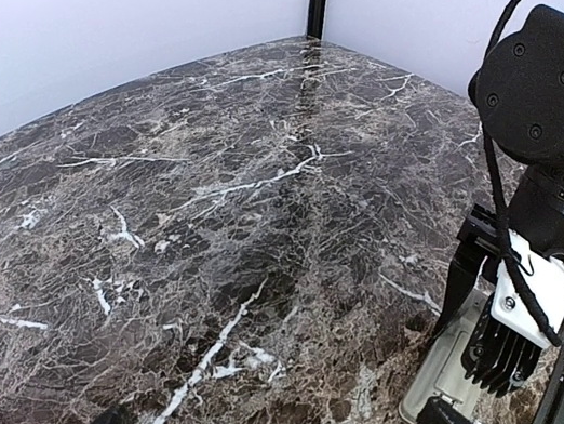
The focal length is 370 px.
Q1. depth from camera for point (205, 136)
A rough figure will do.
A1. 450 millimetres

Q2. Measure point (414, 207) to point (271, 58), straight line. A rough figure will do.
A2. 446 millimetres

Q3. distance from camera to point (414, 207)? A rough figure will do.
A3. 378 millimetres

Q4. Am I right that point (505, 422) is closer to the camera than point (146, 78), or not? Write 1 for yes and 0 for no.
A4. 1

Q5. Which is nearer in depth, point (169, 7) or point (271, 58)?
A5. point (169, 7)

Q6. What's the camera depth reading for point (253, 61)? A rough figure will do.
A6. 661 millimetres

